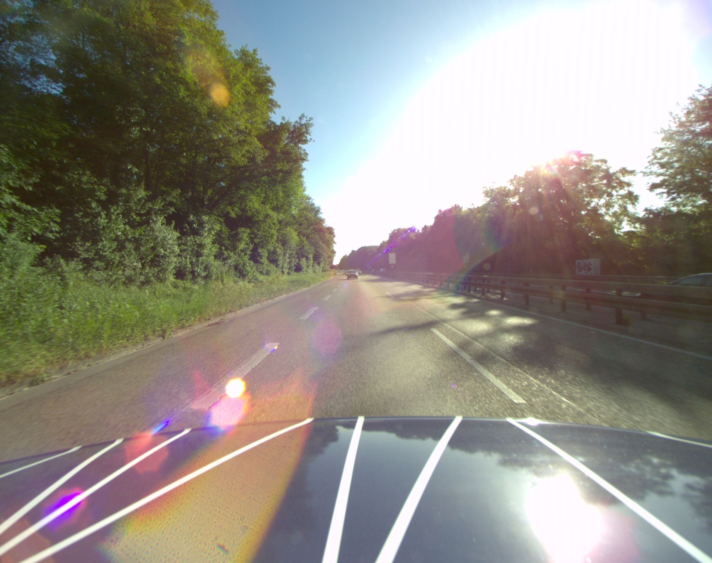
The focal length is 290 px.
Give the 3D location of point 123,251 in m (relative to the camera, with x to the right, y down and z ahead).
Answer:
(-9.42, -1.22, 11.86)

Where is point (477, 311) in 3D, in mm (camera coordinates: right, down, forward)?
(4457, 1080, 10520)

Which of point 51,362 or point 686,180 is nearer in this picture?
point 51,362

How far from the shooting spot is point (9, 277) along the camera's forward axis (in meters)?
7.30

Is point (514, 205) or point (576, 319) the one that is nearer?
point (576, 319)

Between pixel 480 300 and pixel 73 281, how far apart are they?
1541 centimetres

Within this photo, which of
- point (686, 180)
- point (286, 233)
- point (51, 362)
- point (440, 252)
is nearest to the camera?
point (51, 362)

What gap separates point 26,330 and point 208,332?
12.7ft

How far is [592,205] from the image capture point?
30406 mm

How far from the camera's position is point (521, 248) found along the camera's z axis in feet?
119

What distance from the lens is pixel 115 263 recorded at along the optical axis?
10798mm

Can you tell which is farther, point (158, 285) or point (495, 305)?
point (158, 285)

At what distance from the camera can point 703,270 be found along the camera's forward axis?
18.7 meters

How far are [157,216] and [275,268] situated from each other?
1657 centimetres

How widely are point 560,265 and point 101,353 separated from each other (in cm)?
3679

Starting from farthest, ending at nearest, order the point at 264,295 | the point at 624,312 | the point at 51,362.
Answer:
1. the point at 264,295
2. the point at 624,312
3. the point at 51,362

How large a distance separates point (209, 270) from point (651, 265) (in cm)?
3376

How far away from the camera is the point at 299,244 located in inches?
1775

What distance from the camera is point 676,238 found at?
68.2 feet

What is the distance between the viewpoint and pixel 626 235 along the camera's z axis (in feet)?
104

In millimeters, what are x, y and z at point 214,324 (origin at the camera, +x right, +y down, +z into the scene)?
(-4780, 1433, 9897)

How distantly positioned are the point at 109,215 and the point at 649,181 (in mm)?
31071

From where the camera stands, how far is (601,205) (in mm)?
30694
